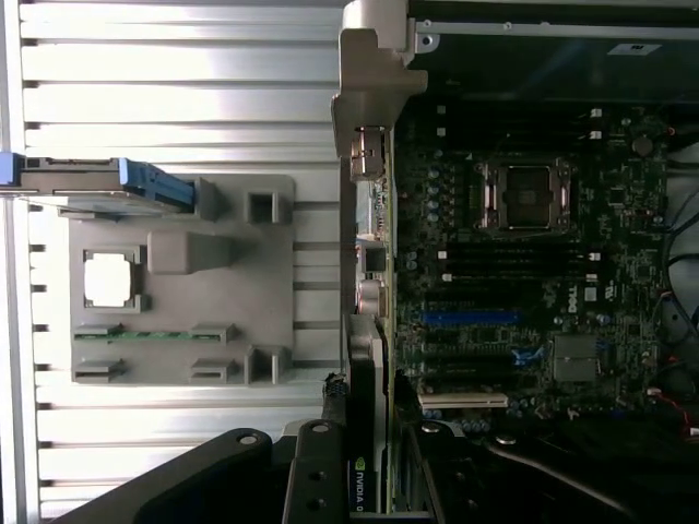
Would rotating the camera to the left push the CPU socket further from the centre of view? yes
Suppose the image is mirrored so that its top and bottom trade places. Is the CPU socket then on the right or left side? right
Sweeping sideways from the photo's centre, which direction gets you to the edge without ever passing the motherboard at pixel [530, 218], right or left? left
